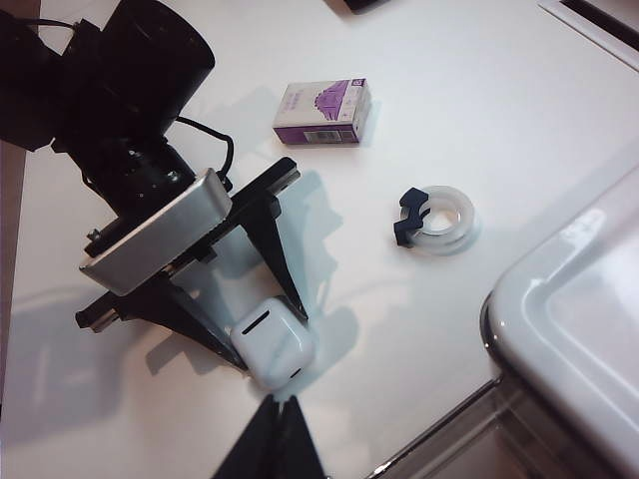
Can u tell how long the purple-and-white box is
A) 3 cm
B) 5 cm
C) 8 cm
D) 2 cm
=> C
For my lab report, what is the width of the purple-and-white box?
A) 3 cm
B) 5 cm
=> B
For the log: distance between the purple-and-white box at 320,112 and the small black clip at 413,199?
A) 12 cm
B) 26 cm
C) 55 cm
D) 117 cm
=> A
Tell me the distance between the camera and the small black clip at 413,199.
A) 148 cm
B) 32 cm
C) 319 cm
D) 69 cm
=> B
